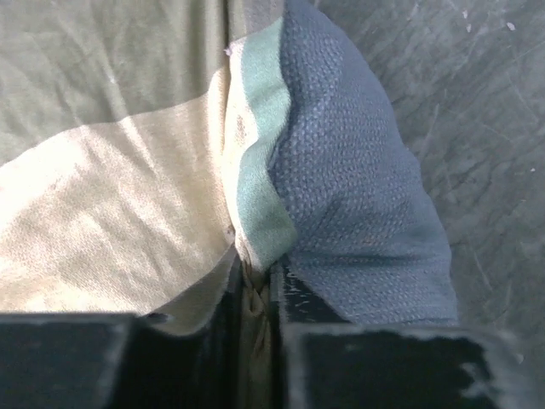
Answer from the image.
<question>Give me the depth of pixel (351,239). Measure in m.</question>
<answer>Approx. 0.131 meters.</answer>
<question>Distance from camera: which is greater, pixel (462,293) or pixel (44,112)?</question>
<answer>Pixel (462,293).</answer>
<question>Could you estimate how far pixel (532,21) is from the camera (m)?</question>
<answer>Approx. 0.293 meters.</answer>
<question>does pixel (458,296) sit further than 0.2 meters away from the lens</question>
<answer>Yes.</answer>
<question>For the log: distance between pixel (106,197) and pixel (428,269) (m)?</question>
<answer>Approx. 0.160 meters.</answer>
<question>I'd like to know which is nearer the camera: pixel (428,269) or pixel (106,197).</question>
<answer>Pixel (428,269).</answer>
